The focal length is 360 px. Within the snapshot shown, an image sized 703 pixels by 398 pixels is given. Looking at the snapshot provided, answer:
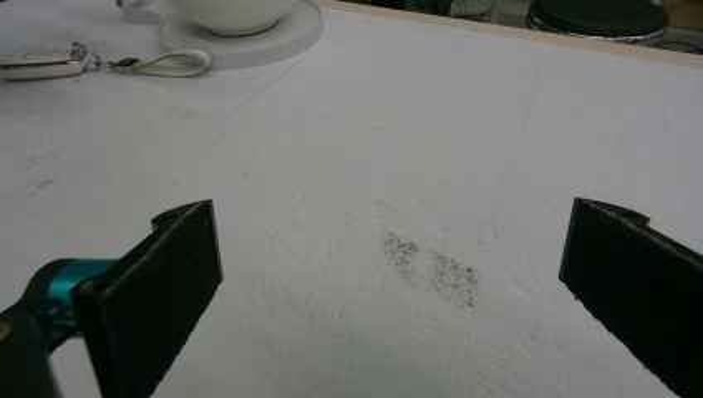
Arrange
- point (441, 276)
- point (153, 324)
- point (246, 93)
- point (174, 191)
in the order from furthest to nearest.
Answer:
point (246, 93) → point (174, 191) → point (441, 276) → point (153, 324)

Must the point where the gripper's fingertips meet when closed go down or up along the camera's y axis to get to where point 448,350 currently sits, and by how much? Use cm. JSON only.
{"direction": "down", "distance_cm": 5.4}

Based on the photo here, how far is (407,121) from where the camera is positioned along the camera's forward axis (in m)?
0.26

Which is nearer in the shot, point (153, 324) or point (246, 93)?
point (153, 324)

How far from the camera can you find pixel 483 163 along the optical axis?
227mm

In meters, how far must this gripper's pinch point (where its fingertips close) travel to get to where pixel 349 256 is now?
0.07

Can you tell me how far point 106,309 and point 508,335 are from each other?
147 millimetres

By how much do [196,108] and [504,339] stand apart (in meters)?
0.26

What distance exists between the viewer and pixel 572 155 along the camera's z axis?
23.1cm

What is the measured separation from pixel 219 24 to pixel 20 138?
17.9cm

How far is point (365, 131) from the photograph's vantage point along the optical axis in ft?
0.83

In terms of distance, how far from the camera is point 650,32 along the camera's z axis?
82.6cm

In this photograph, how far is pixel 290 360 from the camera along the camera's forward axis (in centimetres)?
14.6

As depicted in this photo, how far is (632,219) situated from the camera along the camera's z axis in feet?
0.25

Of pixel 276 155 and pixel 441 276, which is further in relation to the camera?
pixel 276 155

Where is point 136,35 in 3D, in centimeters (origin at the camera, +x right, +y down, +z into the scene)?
(-23.1, -17.7, 38.5)

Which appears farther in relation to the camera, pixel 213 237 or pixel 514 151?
pixel 514 151

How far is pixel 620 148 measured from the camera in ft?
0.77

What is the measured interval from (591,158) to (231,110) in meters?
0.25

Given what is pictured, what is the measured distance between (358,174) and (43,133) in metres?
0.24

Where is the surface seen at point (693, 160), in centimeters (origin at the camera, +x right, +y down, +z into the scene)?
(21.6, -2.5, 22.5)

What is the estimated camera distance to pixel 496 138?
24.4 cm

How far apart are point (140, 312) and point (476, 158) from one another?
210mm

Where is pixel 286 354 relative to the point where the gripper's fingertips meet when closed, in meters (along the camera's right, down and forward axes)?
(-0.036, 0.055, 0.035)

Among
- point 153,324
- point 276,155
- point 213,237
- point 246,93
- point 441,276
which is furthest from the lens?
point 246,93

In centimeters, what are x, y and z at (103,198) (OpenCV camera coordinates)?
(-14.8, -0.1, 21.5)

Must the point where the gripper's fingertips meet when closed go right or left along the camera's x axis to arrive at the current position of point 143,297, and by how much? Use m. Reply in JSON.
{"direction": "left", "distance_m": 0.045}
